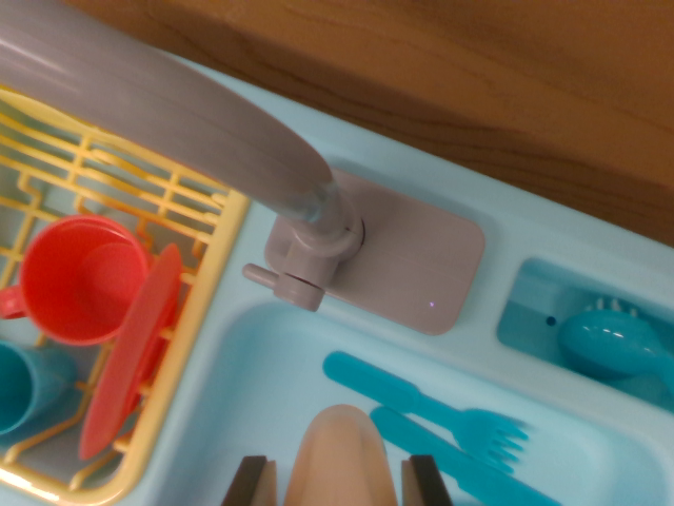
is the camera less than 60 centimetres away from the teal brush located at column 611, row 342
yep
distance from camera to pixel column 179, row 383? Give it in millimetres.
276
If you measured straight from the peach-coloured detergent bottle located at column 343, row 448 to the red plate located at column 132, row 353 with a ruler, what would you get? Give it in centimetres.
13.0
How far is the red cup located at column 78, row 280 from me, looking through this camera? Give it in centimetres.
33.0
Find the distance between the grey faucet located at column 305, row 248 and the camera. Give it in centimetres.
22.1
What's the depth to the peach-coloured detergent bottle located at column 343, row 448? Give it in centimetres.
15.0
